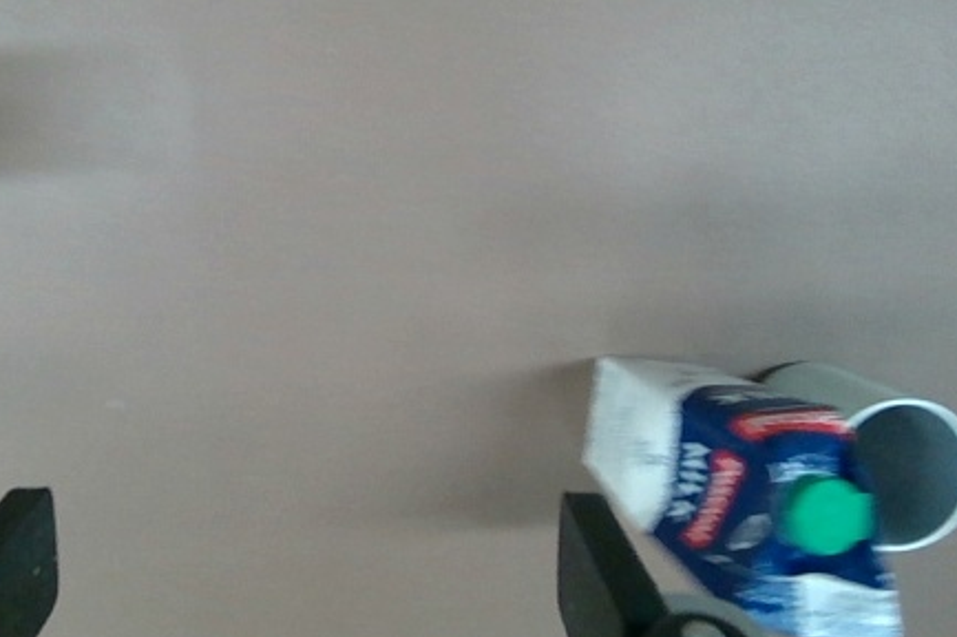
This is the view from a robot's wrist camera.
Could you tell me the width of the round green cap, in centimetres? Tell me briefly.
3.7 centimeters
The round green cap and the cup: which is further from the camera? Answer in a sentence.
I think the cup.
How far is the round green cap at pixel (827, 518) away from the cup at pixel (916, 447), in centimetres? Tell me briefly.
roughly 19.3 centimeters
